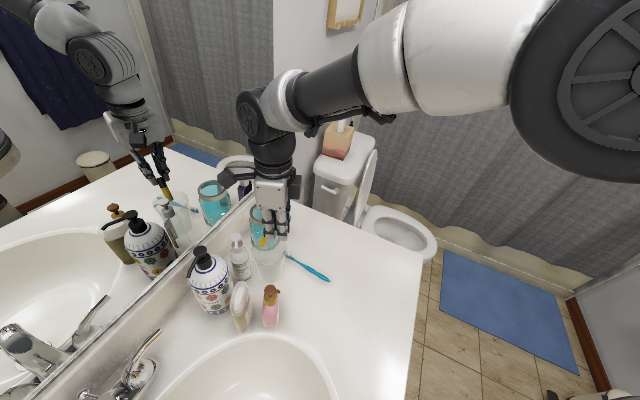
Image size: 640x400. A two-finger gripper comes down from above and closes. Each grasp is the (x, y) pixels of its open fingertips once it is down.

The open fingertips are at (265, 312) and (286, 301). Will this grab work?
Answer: No

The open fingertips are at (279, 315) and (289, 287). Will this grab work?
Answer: No

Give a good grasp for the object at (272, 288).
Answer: [[262, 284], [279, 309]]

